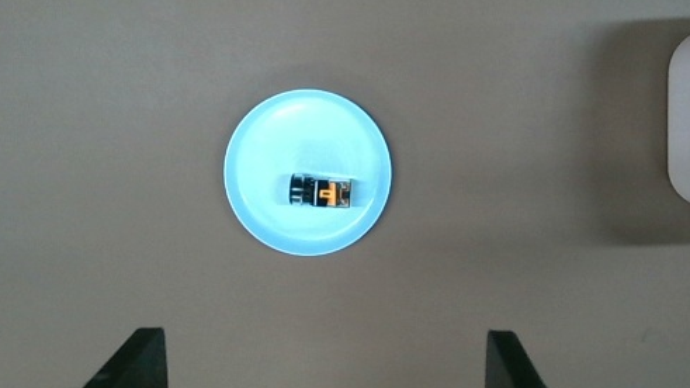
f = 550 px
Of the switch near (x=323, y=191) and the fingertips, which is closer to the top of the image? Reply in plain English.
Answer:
The switch near (x=323, y=191) is nearer the top of the image than the fingertips.
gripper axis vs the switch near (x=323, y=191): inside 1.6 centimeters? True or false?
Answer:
False.
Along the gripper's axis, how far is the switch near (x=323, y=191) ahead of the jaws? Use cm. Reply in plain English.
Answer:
The approach depth from the fingertips to the switch near (x=323, y=191) is about 42.5 centimeters.
